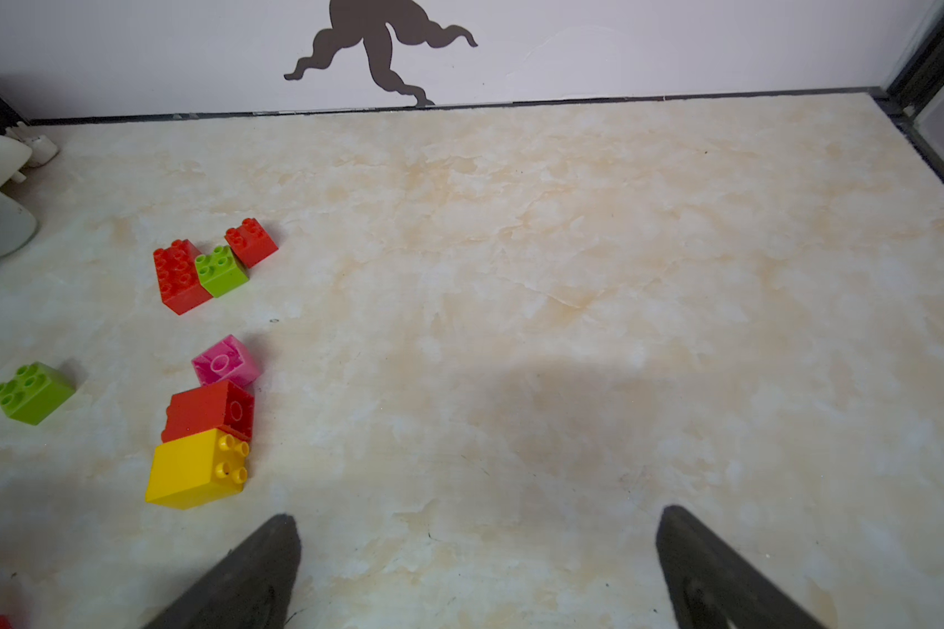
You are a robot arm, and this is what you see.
<question>The green brick at [220, 271] and the pink brick at [227, 362], which one is more close to the robot fingers?</question>
<answer>the pink brick</answer>
